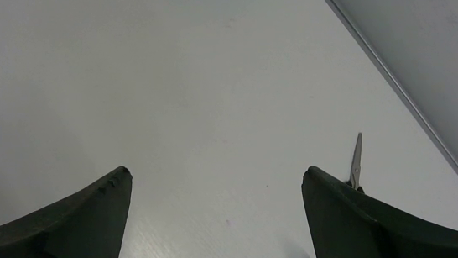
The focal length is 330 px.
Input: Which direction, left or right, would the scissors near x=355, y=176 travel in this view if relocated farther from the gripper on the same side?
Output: right
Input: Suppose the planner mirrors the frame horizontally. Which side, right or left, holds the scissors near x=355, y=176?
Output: left
